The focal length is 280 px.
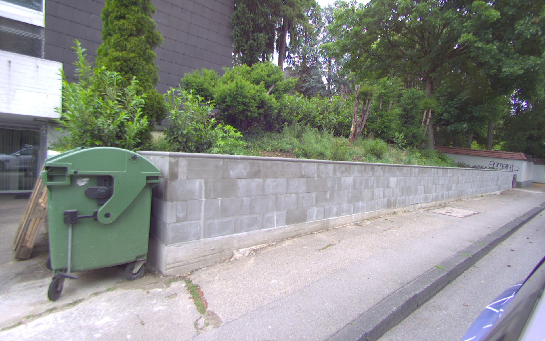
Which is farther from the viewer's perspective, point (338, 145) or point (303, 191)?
point (338, 145)

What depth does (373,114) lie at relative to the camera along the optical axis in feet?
40.0

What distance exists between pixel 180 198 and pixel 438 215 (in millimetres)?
6609

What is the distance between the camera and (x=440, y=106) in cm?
1708

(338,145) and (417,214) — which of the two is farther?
(338,145)

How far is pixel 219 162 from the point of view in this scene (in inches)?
147

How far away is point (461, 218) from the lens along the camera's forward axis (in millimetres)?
6924

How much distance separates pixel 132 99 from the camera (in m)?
4.45

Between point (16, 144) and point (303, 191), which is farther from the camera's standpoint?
point (16, 144)

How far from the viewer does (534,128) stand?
62.5 ft

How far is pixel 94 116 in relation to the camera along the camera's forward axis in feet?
15.7

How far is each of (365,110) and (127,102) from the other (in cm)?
828

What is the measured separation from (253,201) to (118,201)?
1.83m

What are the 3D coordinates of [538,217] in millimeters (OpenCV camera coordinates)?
(8016, 1444, 8392)

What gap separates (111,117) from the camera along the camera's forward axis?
14.3ft

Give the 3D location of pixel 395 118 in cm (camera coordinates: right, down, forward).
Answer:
(613, -224, 1359)

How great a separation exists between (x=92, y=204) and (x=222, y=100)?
13.6 ft

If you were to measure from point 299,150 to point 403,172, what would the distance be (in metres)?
2.77

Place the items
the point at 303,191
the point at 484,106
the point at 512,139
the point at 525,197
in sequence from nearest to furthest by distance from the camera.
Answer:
the point at 303,191, the point at 525,197, the point at 484,106, the point at 512,139

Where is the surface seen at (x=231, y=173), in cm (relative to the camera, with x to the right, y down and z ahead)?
(-52, 9, 385)

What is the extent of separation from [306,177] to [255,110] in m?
2.43

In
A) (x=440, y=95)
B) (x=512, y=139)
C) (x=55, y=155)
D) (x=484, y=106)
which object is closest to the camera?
(x=55, y=155)

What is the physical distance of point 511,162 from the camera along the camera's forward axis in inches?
752
